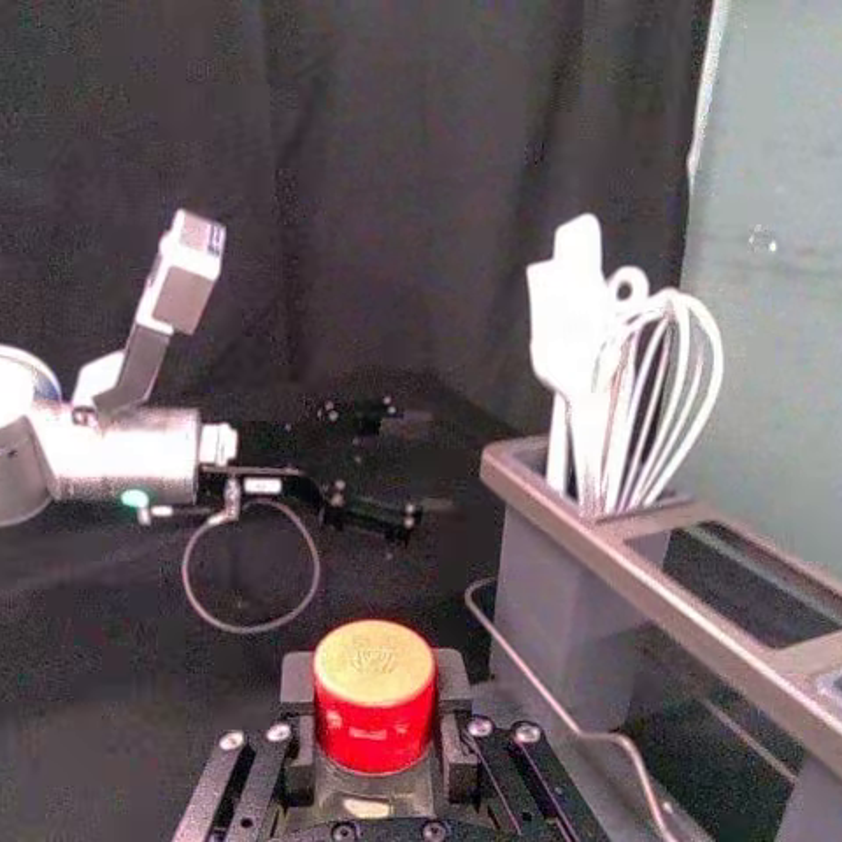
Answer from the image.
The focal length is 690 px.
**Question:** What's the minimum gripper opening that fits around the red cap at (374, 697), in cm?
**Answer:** Maybe 2.5cm.

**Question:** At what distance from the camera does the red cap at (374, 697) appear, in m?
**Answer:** 0.134m from the camera.

